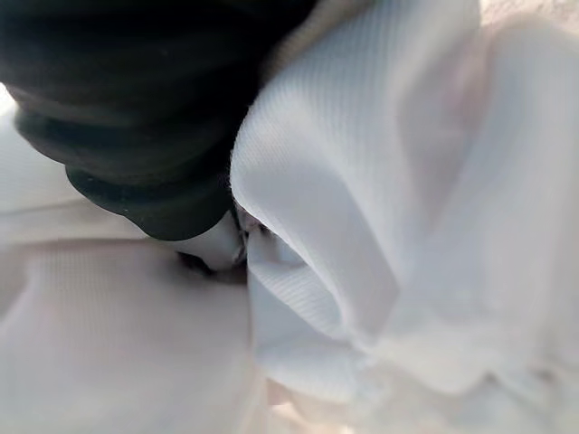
real distance point column 521, row 217 to point column 522, row 327 (cm)	3
camera proximity point column 434, row 14 vs point column 556, row 365	point column 434, row 14
distance from camera to point column 522, row 327 (cm)	7
